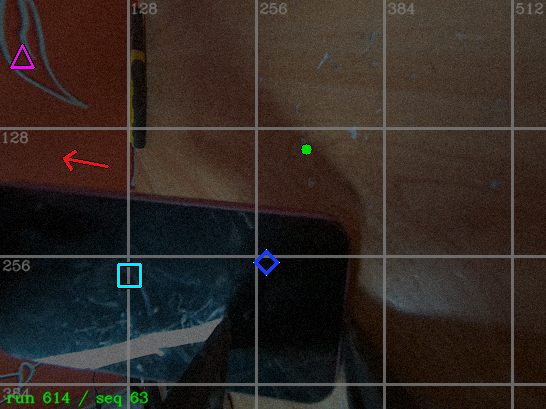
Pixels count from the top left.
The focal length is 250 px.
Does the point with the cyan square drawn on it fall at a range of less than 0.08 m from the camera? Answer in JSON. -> {"result": false}
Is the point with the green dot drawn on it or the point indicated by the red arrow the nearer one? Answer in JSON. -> {"result": "point with the green dot drawn on it"}
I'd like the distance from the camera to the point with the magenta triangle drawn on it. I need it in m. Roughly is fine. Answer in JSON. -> {"result_m": 0.38}
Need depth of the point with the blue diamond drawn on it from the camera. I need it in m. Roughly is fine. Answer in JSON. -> {"result_m": 0.10}
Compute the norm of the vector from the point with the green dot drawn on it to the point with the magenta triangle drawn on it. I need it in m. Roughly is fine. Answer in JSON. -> {"result_m": 0.50}
